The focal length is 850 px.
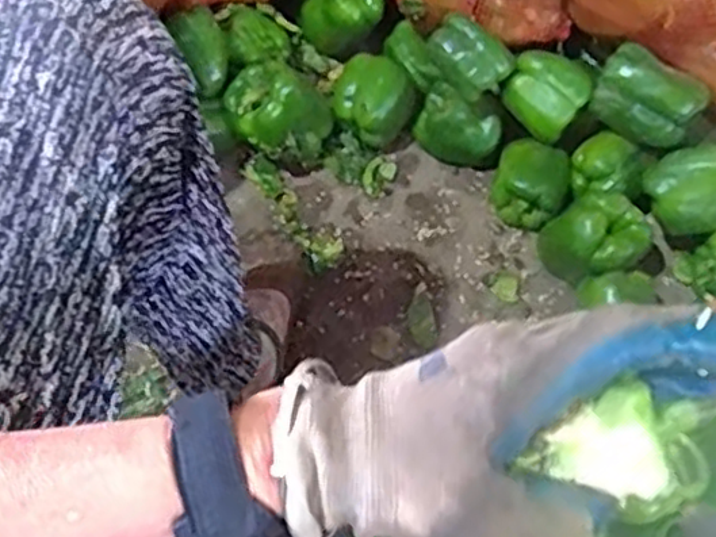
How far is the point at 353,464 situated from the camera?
0.292 meters

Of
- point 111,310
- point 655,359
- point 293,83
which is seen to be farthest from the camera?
point 293,83

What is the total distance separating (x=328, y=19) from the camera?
37.26 inches

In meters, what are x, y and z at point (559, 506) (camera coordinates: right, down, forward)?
(0.068, 0.080, 0.289)

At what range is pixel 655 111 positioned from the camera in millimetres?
832

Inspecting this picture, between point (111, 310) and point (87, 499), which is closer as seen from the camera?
point (87, 499)

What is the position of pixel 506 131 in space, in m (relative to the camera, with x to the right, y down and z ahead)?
(0.163, -0.150, 0.920)

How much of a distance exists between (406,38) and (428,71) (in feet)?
0.165

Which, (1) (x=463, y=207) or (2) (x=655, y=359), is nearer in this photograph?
(2) (x=655, y=359)

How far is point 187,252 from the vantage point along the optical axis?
55.8 cm

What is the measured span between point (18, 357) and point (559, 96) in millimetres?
628

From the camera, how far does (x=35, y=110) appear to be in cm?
41.5

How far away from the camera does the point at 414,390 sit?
297 millimetres

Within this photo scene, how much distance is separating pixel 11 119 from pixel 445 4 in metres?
0.576

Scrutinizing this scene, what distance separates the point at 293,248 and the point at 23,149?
471 mm

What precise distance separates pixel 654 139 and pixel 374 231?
0.301 meters

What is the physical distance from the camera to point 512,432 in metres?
0.286

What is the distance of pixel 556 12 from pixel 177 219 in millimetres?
552

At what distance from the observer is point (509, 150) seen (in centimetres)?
89.1

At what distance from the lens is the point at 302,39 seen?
3.194 ft

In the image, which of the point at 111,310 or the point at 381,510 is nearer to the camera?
the point at 381,510

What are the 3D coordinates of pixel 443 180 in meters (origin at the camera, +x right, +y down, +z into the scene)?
(0.095, -0.099, 0.942)

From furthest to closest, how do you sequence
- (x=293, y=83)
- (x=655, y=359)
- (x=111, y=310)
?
(x=293, y=83) → (x=111, y=310) → (x=655, y=359)
